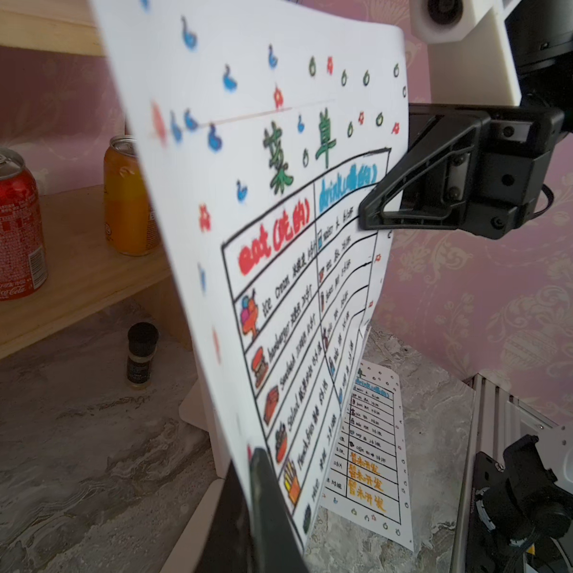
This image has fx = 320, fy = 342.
(1) From the camera's perspective, if the gripper moves sideways to knock the small dark bottle at (143,333) aside, is the gripper side closest to the small dark bottle at (143,333) its left or right?
Solution: left
(2) Is nudging the small dark bottle at (143,333) to the right in the camera frame the way to close the gap between it and the gripper?
Solution: yes
